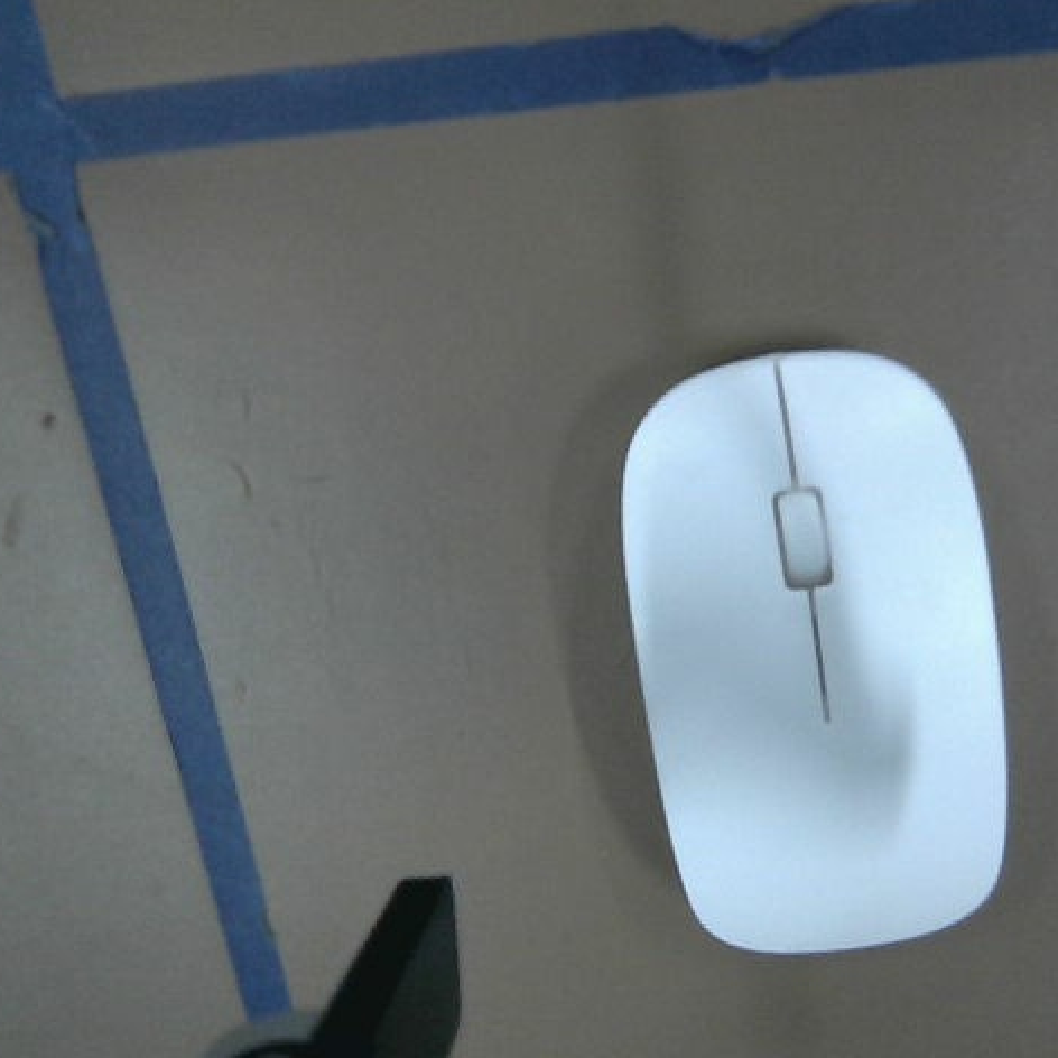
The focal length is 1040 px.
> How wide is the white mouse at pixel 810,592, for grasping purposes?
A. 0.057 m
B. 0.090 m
A
